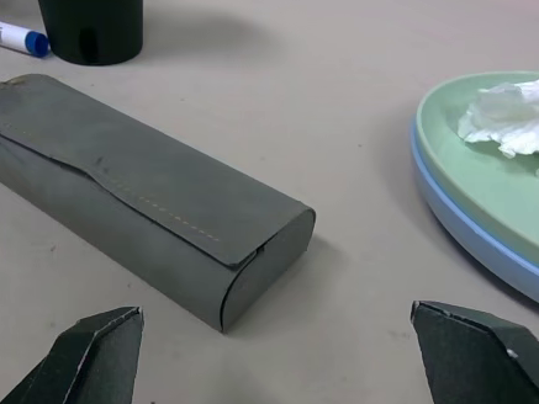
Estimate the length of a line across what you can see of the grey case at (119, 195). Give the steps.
Real size ~ 5.4 cm
Edges: (95, 245), (154, 128)
Size in the image = sqrt((154 - 95)**2 + (245 - 128)**2) = 131 px
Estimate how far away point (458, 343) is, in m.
0.085
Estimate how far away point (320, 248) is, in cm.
19.7
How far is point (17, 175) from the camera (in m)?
0.196
